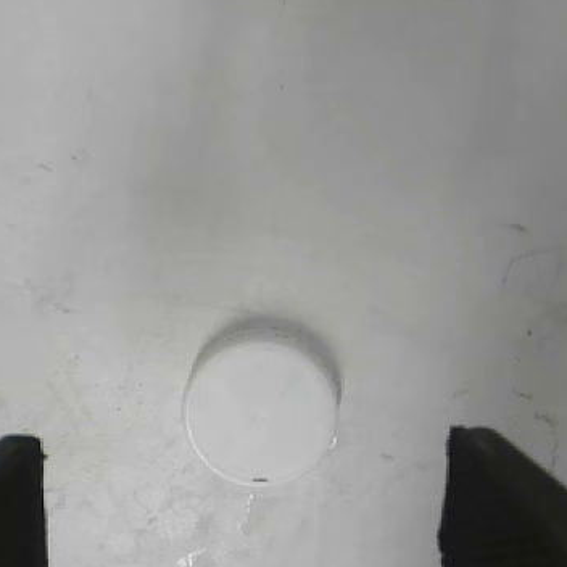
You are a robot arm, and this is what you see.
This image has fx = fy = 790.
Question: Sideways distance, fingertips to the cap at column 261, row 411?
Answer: right by 0.005 m

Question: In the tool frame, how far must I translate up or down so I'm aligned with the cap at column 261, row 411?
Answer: down by 0.031 m

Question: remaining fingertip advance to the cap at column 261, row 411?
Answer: approximately 0.075 m

